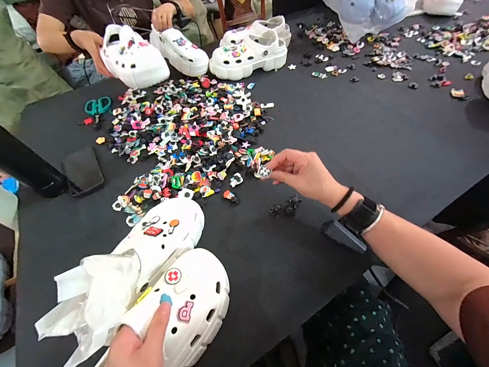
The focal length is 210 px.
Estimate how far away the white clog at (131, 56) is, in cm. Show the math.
Edge pixels: (105, 29), (168, 78)
Actual size ~ 22.5 cm
Size in the image = sqrt((168 - 105)**2 + (78 - 29)**2) = 80 px
Depth = focal length * actual size / size in the image = 210 * 22.5 / 80 = 59.1 cm
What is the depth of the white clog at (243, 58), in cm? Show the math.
Edge pixels: (208, 65), (285, 44)
Actual size ~ 27.8 cm
Size in the image = sqrt((285 - 208)**2 + (65 - 44)**2) = 80 px
Depth = focal length * actual size / size in the image = 210 * 27.8 / 80 = 73.0 cm
